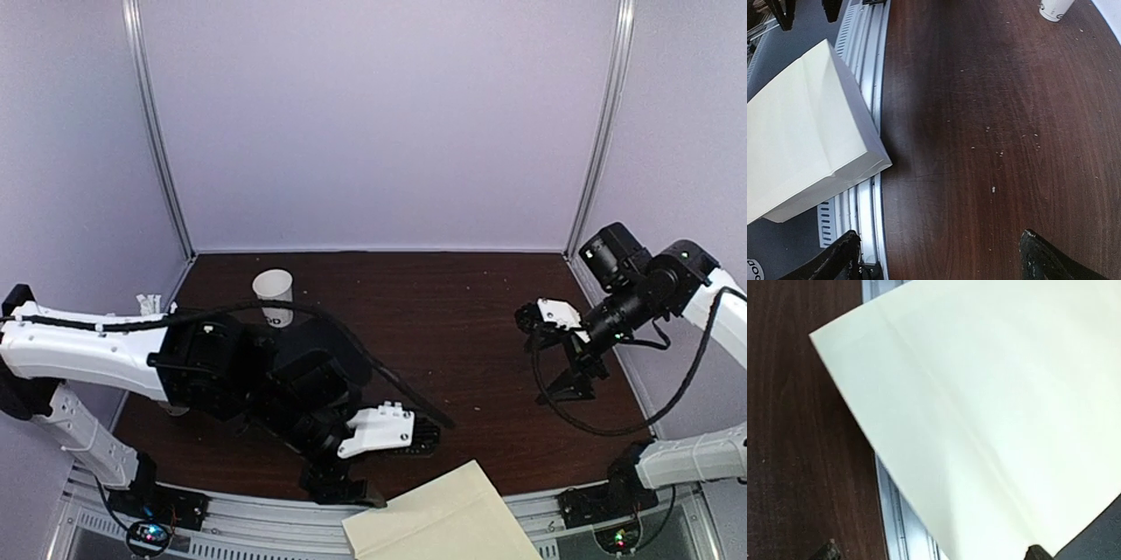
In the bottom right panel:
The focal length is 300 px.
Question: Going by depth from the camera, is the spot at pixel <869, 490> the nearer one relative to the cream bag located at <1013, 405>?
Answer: No

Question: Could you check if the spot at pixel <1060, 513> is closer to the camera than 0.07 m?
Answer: No

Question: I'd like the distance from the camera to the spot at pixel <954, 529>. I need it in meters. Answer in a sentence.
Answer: The range from the camera to the spot at pixel <954, 529> is 0.169 m.

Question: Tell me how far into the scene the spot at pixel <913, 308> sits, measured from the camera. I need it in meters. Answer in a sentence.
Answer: The spot at pixel <913, 308> appears at a camera distance of 0.195 m.

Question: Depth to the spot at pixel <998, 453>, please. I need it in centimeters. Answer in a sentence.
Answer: From the viewpoint of this photo, the spot at pixel <998, 453> is 18.0 cm away.

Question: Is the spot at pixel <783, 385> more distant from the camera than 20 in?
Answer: No

